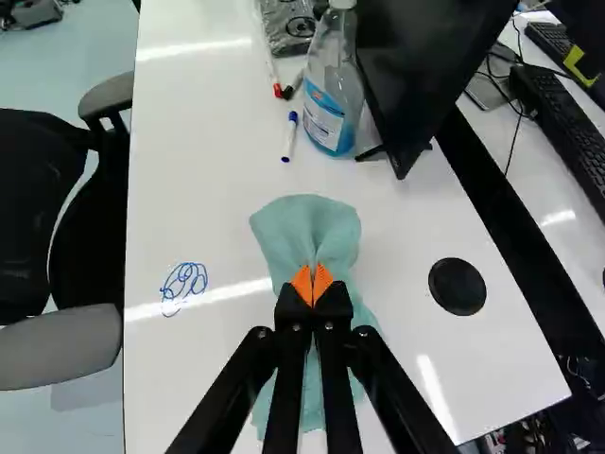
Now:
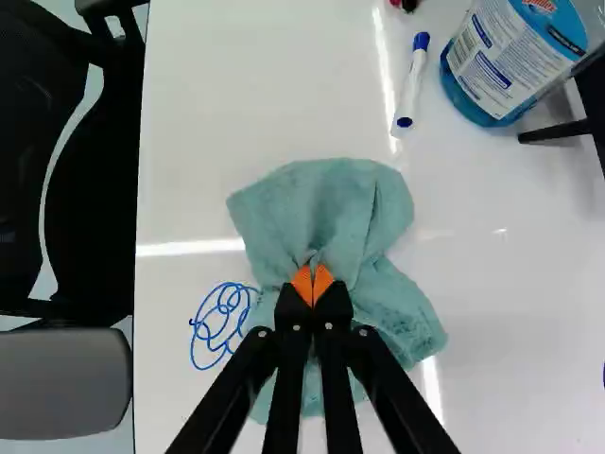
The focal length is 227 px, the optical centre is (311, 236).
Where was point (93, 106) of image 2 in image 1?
[90, 177]
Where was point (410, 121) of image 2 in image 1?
[288, 159]
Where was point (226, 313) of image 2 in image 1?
[183, 281]
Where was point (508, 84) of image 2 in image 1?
[327, 133]
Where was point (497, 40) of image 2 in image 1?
[313, 113]
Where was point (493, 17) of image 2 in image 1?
[308, 103]
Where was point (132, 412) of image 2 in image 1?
[123, 352]
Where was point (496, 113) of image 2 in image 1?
[332, 148]
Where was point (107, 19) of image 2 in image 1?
[101, 119]
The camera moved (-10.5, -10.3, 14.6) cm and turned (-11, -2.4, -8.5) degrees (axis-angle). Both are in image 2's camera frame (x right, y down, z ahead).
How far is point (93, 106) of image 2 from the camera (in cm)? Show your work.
Same point in image 1: (90, 177)
Lens distortion: too large to triangulate
Depth by eye ~ 48.7 cm
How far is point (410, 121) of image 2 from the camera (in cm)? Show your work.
Same point in image 1: (288, 159)
Lens distortion: small
With the camera's turn undone = (288, 159) rotated by (11, 2.4, 8.5) degrees = (312, 105)
Parallax in x = 312 - 410 = -98 px
Pixels from centre = 312 - 311 = 1 px
Depth = (focal length * move right - pixels from centre * move ahead) / parallax = (227 * (-10.5) - 1 * 14.6) / (-98) = (-2383.5 - 14.6) / (-98) = -2398.1 / (-98) = 24.5 cm
